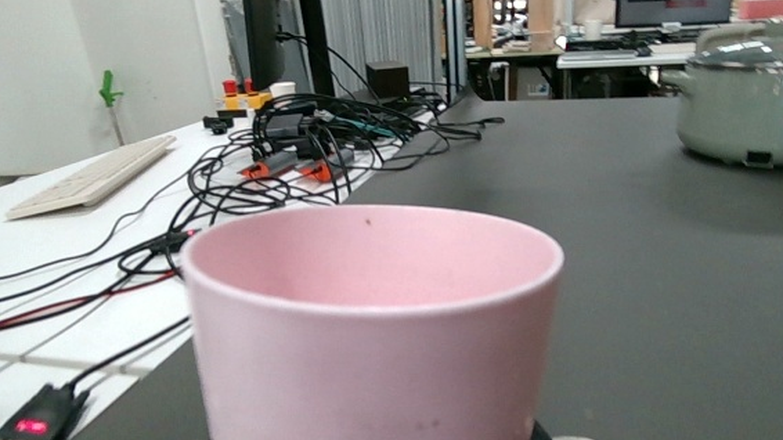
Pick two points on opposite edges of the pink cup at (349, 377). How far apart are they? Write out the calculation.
Actual span ≈ 7.5 cm
Edge pixels: (201, 377), (541, 377)
Span in pixels = 541 − 201 = 340 px
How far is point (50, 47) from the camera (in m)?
2.206
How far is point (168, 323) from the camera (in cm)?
48.0
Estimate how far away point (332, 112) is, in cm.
105.8
